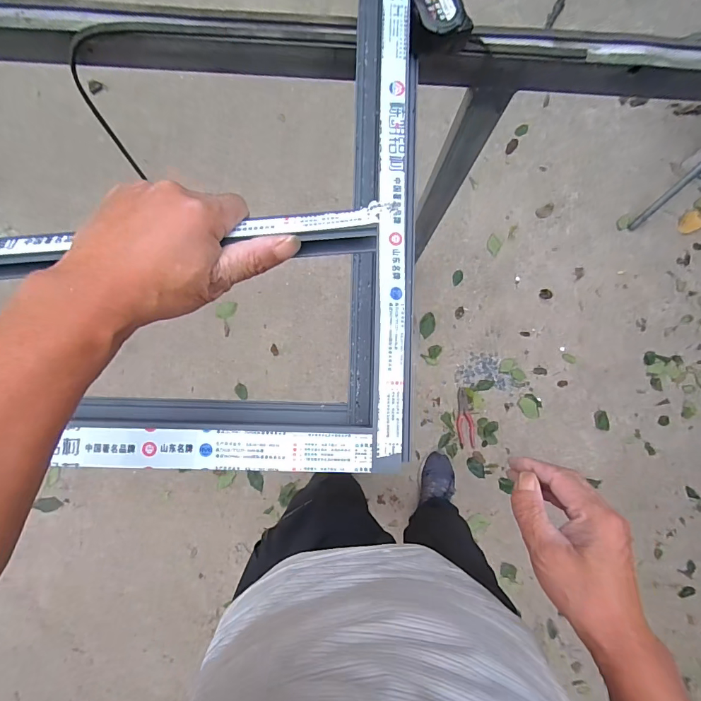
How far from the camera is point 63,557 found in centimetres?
120.5

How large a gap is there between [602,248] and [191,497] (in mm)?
1573

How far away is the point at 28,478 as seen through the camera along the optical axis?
0.229 metres

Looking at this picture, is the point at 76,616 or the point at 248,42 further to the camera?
the point at 76,616

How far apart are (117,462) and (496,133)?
1525mm

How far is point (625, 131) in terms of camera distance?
1.438 metres

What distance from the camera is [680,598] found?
1.329 metres

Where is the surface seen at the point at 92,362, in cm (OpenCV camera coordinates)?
(-16.1, 0.9, 25.2)

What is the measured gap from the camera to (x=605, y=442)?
1349mm

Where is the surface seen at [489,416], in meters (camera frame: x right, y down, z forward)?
(0.456, 0.224, 1.340)

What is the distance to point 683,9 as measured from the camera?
1477 millimetres

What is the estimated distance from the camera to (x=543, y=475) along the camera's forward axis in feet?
1.151

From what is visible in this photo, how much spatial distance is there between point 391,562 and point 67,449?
330 millimetres

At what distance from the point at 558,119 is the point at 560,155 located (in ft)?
0.371

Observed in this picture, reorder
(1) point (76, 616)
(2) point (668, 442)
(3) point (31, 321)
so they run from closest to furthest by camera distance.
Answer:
1. (3) point (31, 321)
2. (1) point (76, 616)
3. (2) point (668, 442)

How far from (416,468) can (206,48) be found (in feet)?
3.794

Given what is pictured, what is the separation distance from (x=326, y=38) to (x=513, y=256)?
1037 millimetres

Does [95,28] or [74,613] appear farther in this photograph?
[74,613]

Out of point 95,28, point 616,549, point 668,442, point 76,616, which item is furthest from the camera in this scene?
point 668,442

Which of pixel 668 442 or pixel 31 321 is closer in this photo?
pixel 31 321

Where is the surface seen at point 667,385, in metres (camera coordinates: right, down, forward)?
(1.068, 0.125, 1.388)

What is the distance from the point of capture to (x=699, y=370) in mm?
1407

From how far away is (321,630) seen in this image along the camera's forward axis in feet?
0.922
